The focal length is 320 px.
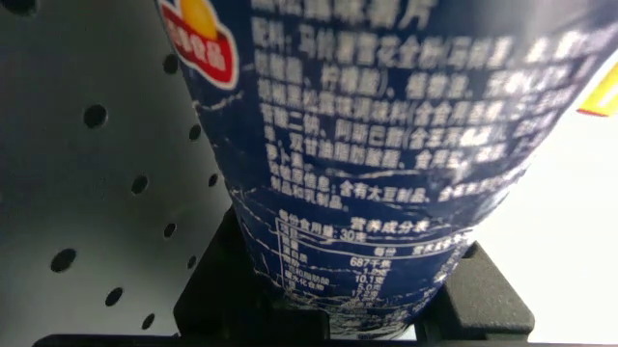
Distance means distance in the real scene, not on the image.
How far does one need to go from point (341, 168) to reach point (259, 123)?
12 millimetres

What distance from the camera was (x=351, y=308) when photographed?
6.9 cm

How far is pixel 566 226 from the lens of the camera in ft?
0.90

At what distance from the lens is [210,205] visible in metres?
0.12

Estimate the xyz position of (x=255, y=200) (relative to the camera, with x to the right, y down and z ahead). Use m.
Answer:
(-0.009, 0.004, 0.053)

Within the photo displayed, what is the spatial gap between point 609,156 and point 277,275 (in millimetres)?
442

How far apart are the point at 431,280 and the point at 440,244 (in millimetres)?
14

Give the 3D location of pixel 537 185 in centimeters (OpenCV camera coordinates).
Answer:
(22.6, 0.8, 30.7)

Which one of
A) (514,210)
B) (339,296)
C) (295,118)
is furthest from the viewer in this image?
(514,210)

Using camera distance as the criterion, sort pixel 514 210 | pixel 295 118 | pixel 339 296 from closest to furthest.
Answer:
pixel 295 118, pixel 339 296, pixel 514 210

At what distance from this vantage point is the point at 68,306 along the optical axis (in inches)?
3.02

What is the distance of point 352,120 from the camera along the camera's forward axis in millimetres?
37

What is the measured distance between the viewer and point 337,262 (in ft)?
0.19

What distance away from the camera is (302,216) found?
5.1 centimetres

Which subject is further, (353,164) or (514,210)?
(514,210)

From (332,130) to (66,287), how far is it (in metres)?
0.08

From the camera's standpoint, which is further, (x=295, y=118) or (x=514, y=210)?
(x=514, y=210)

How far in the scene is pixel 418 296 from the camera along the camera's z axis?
2.66 inches

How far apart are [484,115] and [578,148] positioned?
1.401 feet

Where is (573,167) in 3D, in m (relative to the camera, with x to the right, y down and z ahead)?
(0.281, -0.011, 0.330)

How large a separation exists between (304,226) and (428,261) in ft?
0.08

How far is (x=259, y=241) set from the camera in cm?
6.2

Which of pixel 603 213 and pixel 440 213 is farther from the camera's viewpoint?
pixel 603 213
